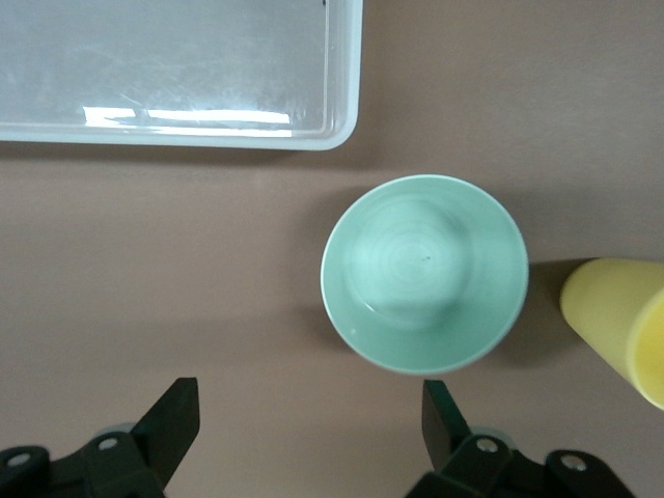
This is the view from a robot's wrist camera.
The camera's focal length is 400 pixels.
- From the camera's view, to sweep the cup located at (624,322) away from the gripper, do you sweep to the right?
- yes
- Laying a cloth over one half of the frame, right or left, which half leaves the cup located at (624,322) uncovered?
- left
